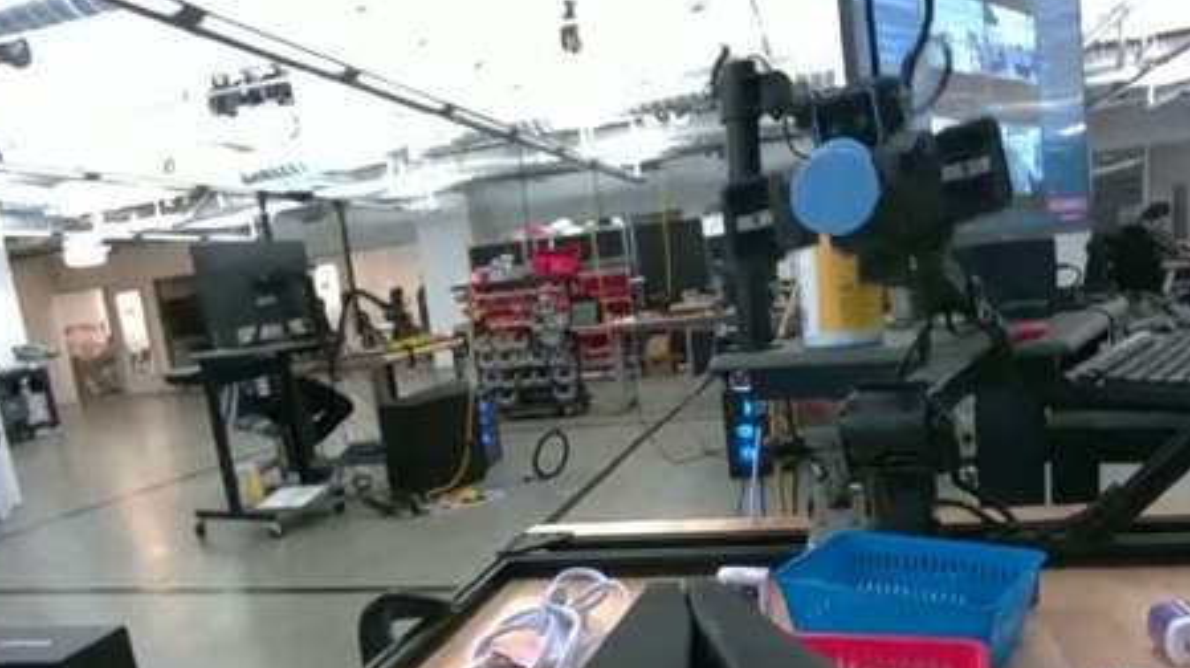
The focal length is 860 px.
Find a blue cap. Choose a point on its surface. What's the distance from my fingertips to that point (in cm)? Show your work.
Where the fingertips would meet: at (686, 614), depth ≈ 11.0 cm
Blue cap: at (838, 181), depth ≈ 55.3 cm
Forward = object depth − fingertip depth = 55.3 − 11.0 = 44.3 cm
Right of the fingertips ≈ 14.0 cm
Down from the fingertips ≈ -20.2 cm
Straight-line distance = √(forward² + right² + down²) = √(44.3² + 14.0² + (-20.2)²) = 50.7 cm
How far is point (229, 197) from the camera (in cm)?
513.2
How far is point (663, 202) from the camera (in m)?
5.170
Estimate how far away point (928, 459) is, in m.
0.697
